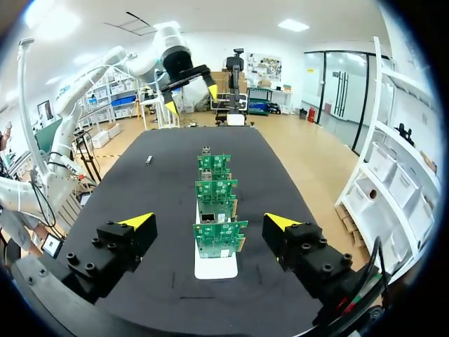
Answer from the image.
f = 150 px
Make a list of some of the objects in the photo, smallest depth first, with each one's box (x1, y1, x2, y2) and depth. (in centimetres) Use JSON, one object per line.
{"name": "green circuit board", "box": [193, 221, 248, 258], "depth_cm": 18.4}
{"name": "green circuit board", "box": [195, 180, 238, 203], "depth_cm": 23.6}
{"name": "green circuit board", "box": [198, 194, 238, 223], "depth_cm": 26.7}
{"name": "green circuit board", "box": [197, 154, 231, 180], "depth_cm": 30.1}
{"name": "white storage bin", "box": [92, 131, 109, 149], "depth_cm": 251.4}
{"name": "white storage bin", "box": [107, 124, 121, 139], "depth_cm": 289.9}
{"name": "red fire extinguisher", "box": [307, 107, 316, 122], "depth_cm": 346.3}

